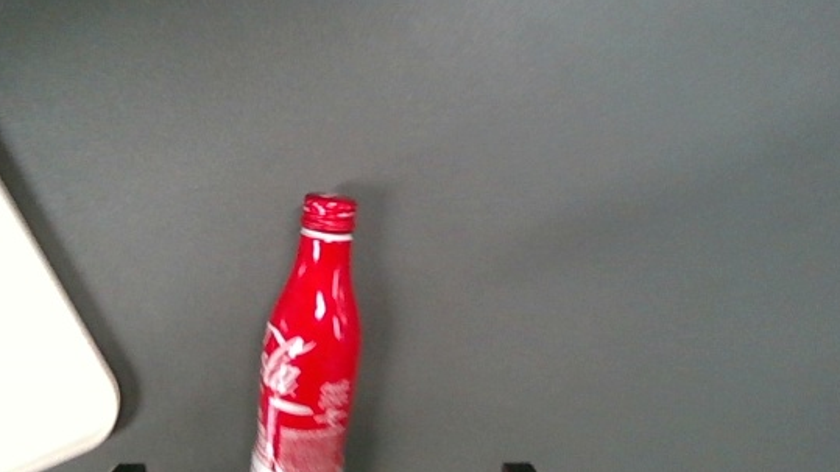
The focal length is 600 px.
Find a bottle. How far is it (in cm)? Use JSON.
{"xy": [312, 329], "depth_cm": 29.9}
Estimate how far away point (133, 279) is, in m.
0.347
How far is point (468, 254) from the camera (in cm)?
34.4
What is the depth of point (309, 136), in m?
0.330
